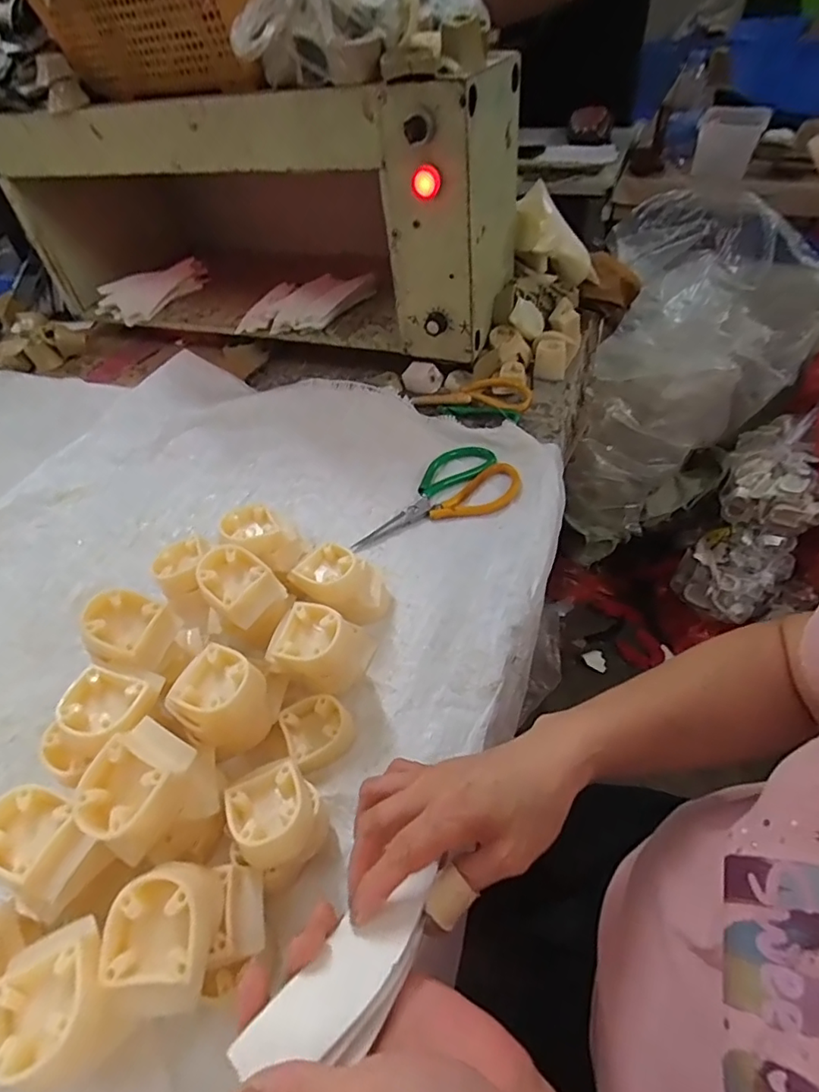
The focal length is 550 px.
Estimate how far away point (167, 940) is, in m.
0.266
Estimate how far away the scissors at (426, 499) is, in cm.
58.1
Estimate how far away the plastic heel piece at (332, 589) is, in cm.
47.8
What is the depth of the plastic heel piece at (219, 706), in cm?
36.7
